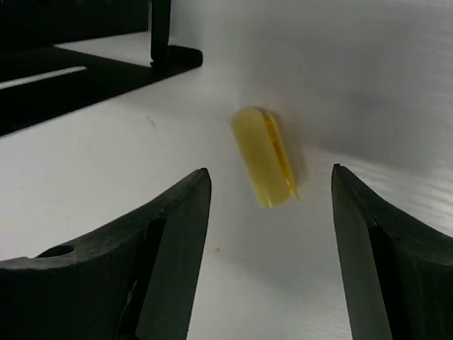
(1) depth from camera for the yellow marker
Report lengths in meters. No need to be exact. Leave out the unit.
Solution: 0.16
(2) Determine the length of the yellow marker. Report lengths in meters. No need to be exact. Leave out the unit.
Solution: 0.04
